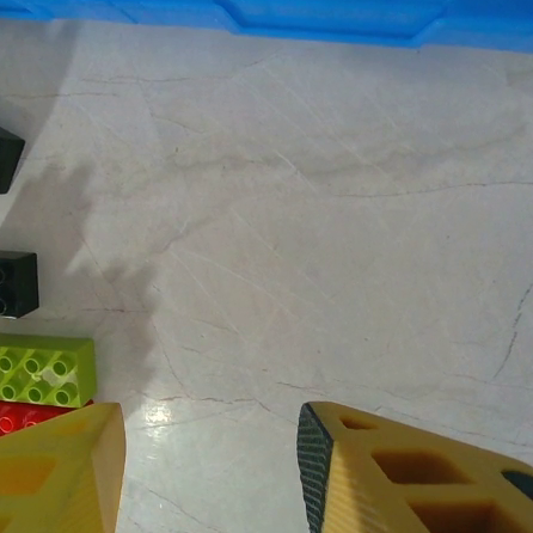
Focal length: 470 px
Question: how far left right up down to get on the blue tray @ (305, 11)
Answer: 0.033 m right, then 0.076 m up

Question: After a 0.049 m push forward along its pointing axis, is the end effector still shy of the blue tray @ (305, 11)? Write 1 for yes and 0 for no.
Answer: 1

